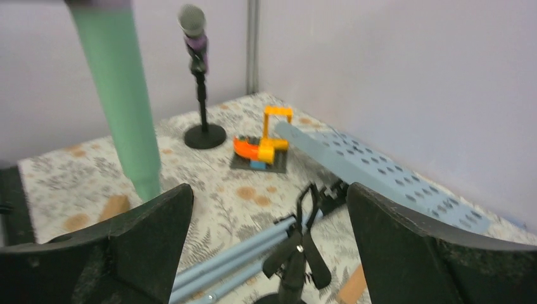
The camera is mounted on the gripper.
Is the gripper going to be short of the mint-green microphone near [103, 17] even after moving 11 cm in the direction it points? No.
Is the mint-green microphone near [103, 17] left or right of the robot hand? Left.
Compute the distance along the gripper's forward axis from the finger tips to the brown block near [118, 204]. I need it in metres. 0.155 m.
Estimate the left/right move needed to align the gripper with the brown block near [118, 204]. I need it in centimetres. Left by 26.4 cm.
